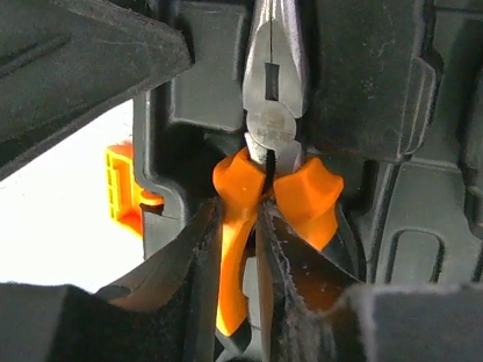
* **the orange-handled pliers left/right from fingers:** Right by 2.0 centimetres
